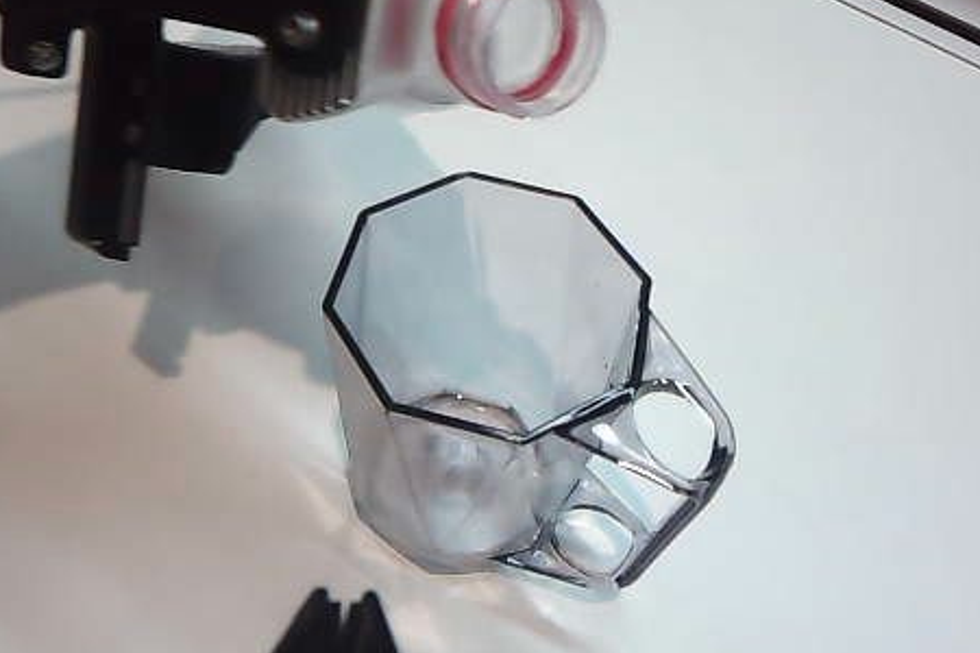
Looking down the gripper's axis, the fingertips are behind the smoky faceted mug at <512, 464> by 12 cm.
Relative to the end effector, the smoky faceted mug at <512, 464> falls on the right.
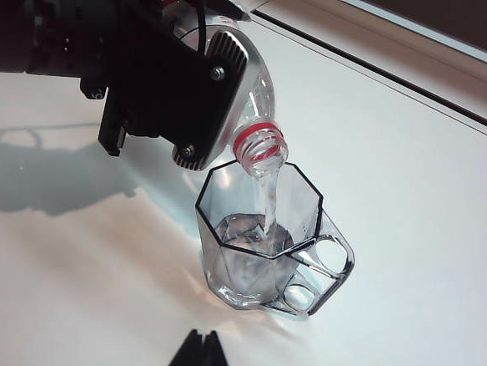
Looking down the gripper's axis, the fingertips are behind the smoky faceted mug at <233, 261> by 12 cm.
